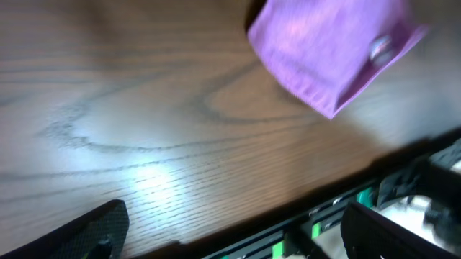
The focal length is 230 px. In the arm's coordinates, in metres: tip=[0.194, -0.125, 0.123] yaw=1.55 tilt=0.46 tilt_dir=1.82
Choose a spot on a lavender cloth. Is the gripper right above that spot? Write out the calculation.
Lavender cloth: pixel (312, 36)
Going straight down, the gripper lands at: (167, 121)
Gap right in the image ≈ 0.147 m
Gap up in the image ≈ 0.075 m
Image right, in the arm's axes = (cos(yaw), sin(yaw)) = (cos(1.55), sin(1.55)) = (0.021, 1.000)
Image up, in the arm's axes = (-sin(yaw), cos(yaw)) = (-1.000, 0.021)
Move = gap right × image right + gap up × image up = 0.147 × (0.021, 1.000) + 0.075 × (-1.000, 0.021) = (-0.072, 0.149) m
Goal = tip + move = (0.194, -0.125) + (-0.072, 0.149) = (0.122, 0.024) m
Length of the move = √((-0.072)² + 0.149²) = 0.165 m
Lined up (within 0.02 m)? 0.165 ≥ 0.02, so no
